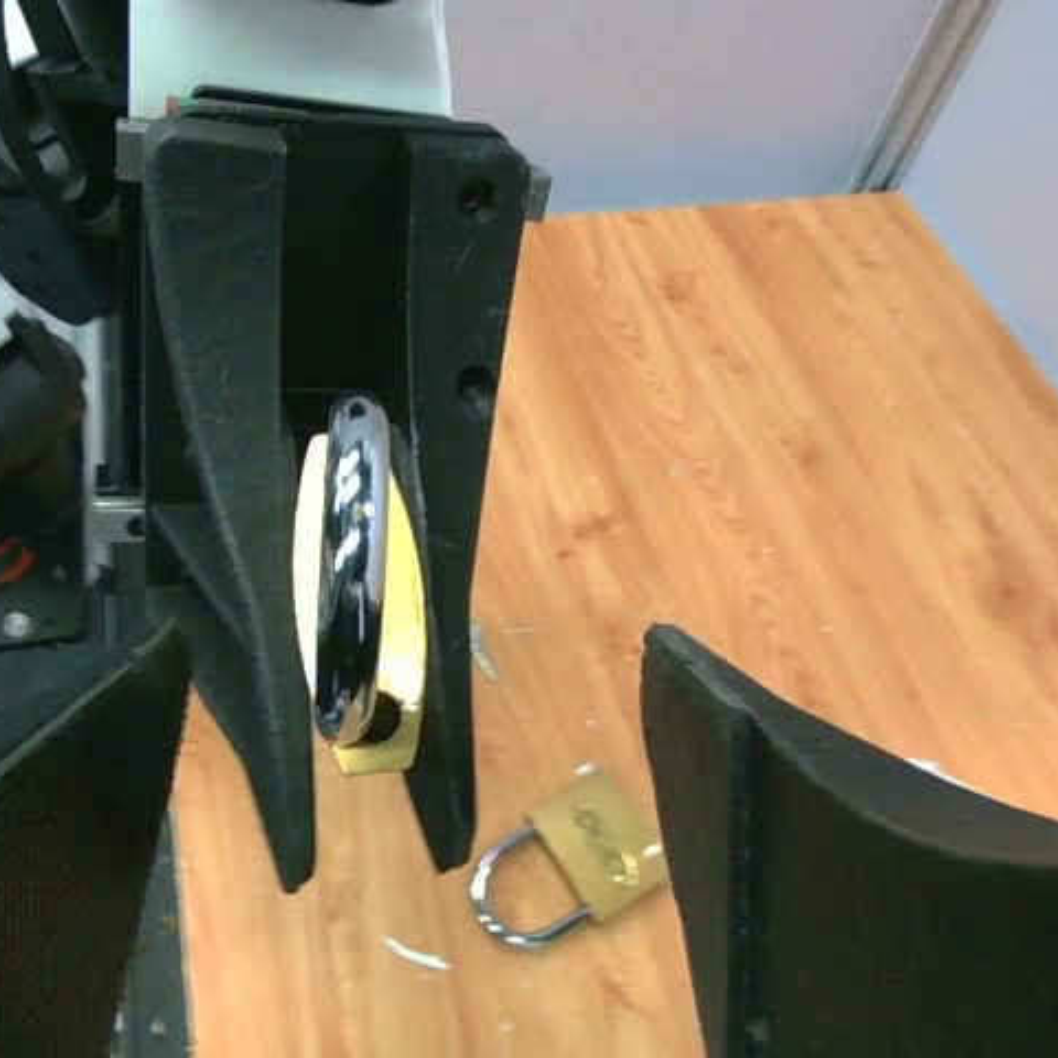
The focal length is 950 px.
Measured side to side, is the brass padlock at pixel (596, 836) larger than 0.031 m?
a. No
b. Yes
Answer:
b.
